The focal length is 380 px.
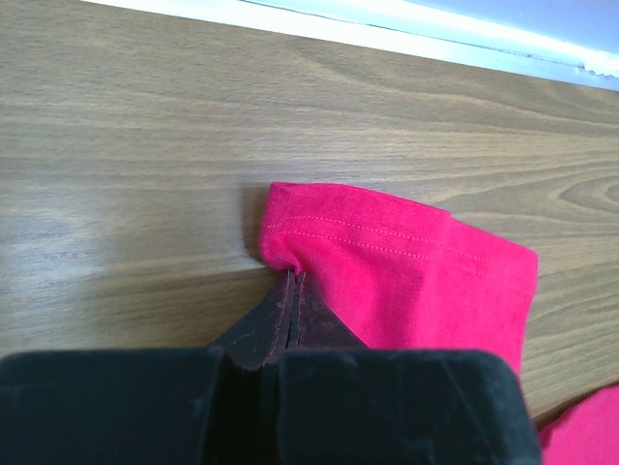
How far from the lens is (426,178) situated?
0.179 metres

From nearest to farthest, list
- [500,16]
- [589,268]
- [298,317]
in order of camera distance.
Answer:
1. [298,317]
2. [500,16]
3. [589,268]

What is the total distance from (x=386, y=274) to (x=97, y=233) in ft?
0.363

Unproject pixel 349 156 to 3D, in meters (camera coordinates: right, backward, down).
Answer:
(0.016, -0.161, -0.035)

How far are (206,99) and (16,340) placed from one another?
10.0cm

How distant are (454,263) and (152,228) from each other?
134mm

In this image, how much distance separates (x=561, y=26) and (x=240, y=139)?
7.72 inches

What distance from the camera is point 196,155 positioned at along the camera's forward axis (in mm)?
136

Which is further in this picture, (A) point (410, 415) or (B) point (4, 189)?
(B) point (4, 189)

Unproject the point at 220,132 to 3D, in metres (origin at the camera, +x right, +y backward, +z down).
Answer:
(-0.034, -0.139, -0.039)

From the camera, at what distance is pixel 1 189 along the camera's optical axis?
11.3 cm

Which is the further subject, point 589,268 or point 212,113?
point 589,268

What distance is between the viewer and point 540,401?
0.221 metres

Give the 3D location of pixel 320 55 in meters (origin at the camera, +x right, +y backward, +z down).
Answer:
(0.003, -0.154, -0.074)

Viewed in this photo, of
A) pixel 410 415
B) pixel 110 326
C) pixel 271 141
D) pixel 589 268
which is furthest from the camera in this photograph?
pixel 589 268

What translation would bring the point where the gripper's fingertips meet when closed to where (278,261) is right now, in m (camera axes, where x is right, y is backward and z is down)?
(-0.007, 0.004, -0.007)

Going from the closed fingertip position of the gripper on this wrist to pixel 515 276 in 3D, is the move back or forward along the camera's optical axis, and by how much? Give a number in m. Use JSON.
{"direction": "forward", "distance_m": 0.049}

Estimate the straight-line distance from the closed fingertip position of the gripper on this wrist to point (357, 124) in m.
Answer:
0.071

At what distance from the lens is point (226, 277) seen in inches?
5.60

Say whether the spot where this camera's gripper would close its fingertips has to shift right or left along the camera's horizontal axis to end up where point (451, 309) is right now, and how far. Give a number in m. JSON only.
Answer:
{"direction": "right", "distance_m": 0.072}

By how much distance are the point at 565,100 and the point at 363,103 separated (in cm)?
14.0

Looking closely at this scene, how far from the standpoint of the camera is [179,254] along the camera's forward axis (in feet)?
0.442

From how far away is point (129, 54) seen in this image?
0.125 meters

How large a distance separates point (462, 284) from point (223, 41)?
14.9 cm

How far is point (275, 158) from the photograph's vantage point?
0.485ft

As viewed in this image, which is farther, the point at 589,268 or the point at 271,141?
the point at 589,268

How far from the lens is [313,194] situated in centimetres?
14.9
